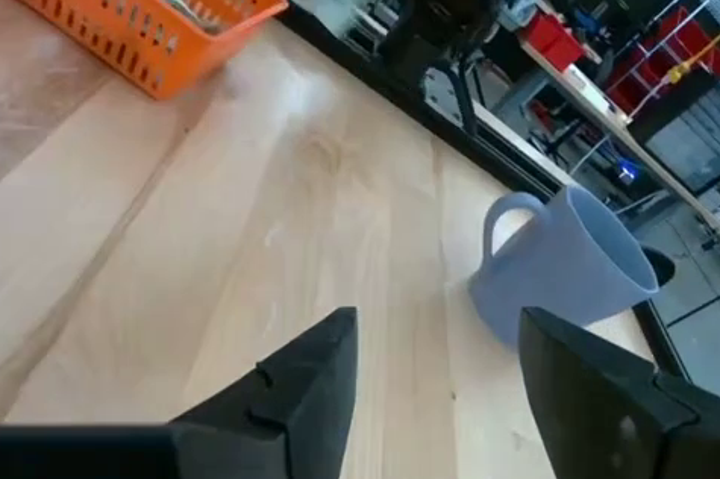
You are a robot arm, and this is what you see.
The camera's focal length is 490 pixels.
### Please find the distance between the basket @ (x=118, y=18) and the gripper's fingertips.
About 9.3 inches straight-line.

